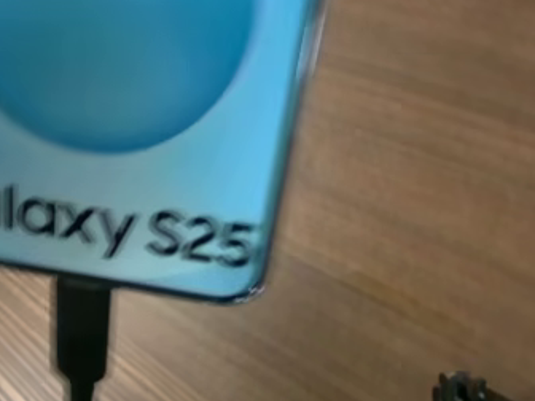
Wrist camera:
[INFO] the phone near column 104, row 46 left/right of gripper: left
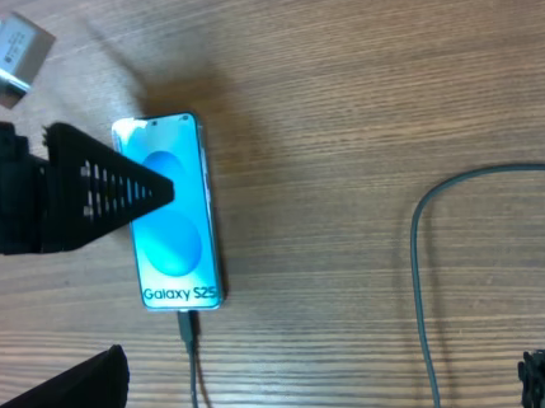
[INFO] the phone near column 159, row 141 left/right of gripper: left
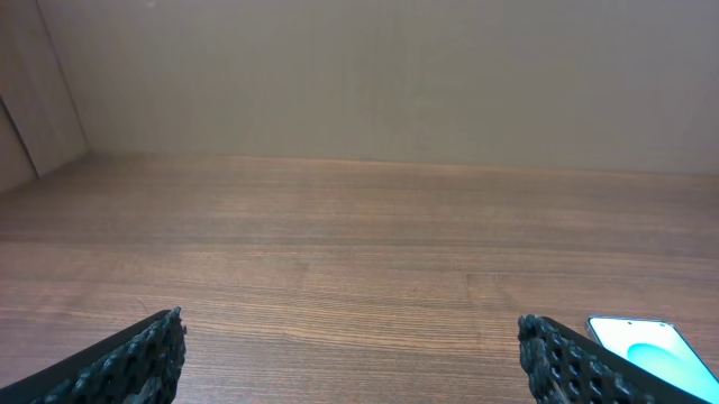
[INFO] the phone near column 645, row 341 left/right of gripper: right
